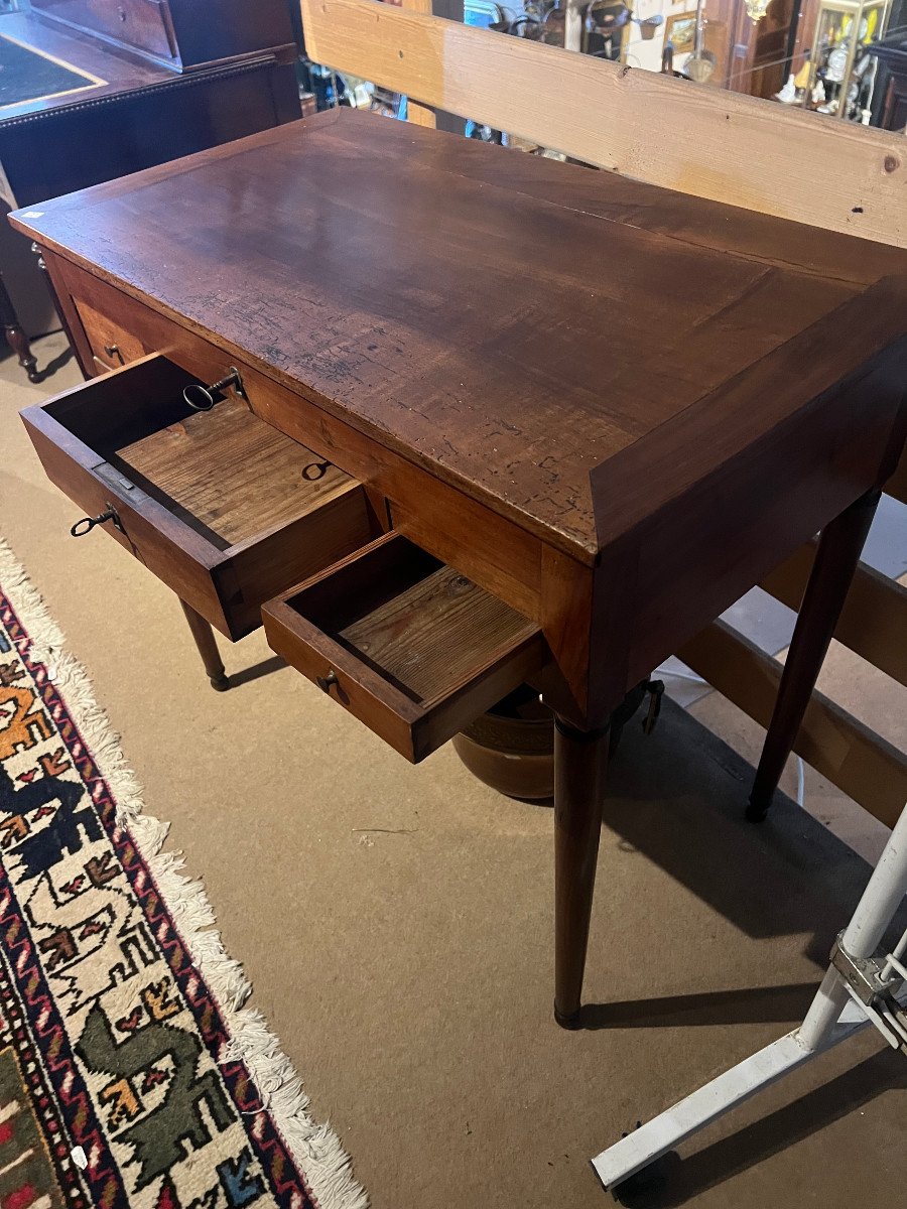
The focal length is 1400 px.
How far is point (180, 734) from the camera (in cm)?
239.3
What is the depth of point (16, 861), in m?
2.19
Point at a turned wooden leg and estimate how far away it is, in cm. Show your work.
Position in the image: (811, 641)
Edge pixels: (751, 820), (870, 491)
Span in the image = √((870 − 751)² + (820 − 491)²) = 350 px
Real span ≈ 46.6 cm
Depth = focal length × real span / span in the image = 1400 × 46.6 / 350 = 186.4 cm
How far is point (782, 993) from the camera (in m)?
1.97
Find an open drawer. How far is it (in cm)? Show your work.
Position in the image: (199, 489)
Edge pixels: (26, 409), (334, 561)
Span in the image = √((334 − 26)² + (561 − 409)²) = 343 px
Real span ≈ 42.5 cm
Depth = focal length × real span / span in the image = 1400 × 42.5 / 343 = 173.5 cm
